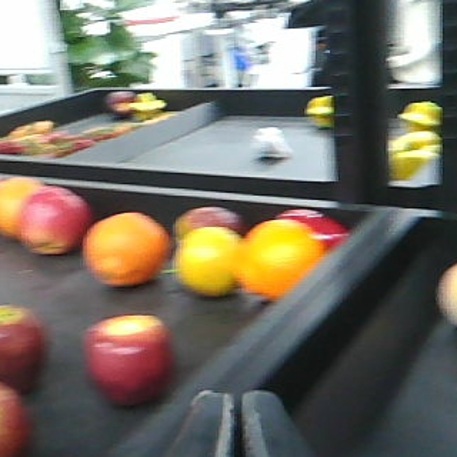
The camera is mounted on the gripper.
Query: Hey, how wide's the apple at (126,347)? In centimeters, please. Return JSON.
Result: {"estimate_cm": 7.7}
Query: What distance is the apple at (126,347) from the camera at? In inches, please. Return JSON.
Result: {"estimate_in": 24.0}
